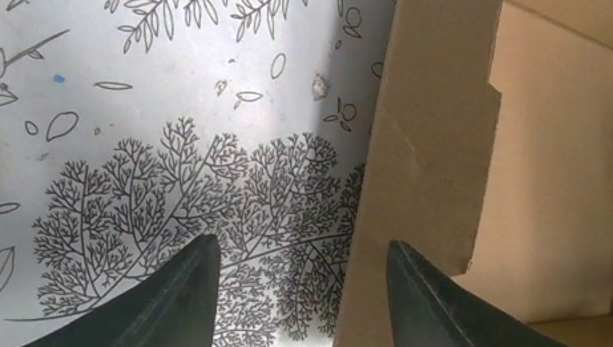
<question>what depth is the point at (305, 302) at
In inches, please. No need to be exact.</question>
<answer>7 inches</answer>
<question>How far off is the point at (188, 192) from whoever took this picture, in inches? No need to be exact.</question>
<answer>6 inches</answer>
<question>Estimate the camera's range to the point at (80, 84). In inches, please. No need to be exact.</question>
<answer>5 inches</answer>
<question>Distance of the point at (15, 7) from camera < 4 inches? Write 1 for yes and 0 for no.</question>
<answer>0</answer>
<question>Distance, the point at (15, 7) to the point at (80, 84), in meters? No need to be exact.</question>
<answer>0.02 meters</answer>
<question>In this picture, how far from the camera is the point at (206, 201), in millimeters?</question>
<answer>156 millimeters</answer>
